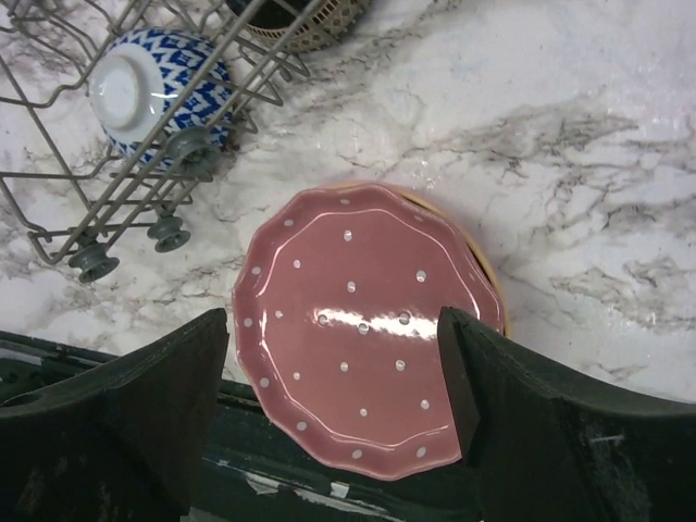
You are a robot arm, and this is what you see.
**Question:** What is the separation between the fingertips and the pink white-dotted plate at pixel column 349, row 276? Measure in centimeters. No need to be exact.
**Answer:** about 14 centimeters

